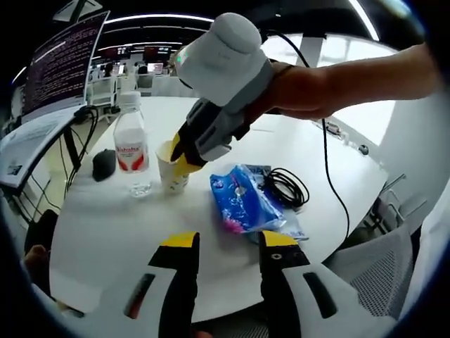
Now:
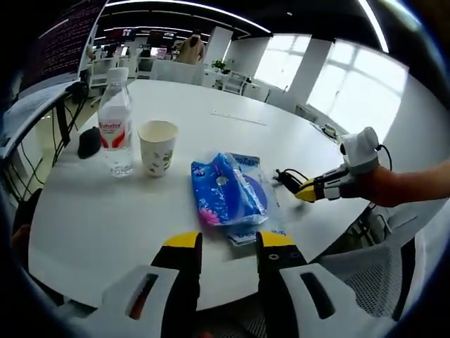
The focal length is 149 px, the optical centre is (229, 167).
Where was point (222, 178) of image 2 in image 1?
[240, 188]
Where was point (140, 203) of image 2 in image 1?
[165, 220]
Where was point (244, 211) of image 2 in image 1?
[265, 217]
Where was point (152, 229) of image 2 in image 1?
hidden
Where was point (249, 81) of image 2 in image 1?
hidden
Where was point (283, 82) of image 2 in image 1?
hidden
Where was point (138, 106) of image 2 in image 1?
[146, 125]
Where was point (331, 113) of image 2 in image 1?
hidden
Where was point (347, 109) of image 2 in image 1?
hidden
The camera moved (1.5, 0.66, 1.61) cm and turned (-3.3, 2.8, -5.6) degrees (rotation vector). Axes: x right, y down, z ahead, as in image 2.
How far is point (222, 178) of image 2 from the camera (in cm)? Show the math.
In image 1: (240, 188)
Lens distortion: small
Corrected for the turn = (240, 188) rotated by (3.3, -2.8, 5.6) degrees = (231, 180)
Disparity in x = 231 - 222 = 9 px, too small to triangulate
Estimated depth ≈ 24.8 cm
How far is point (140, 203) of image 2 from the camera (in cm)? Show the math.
In image 1: (165, 220)
Lens distortion: too large to triangulate
Estimated depth ≈ 19.1 cm
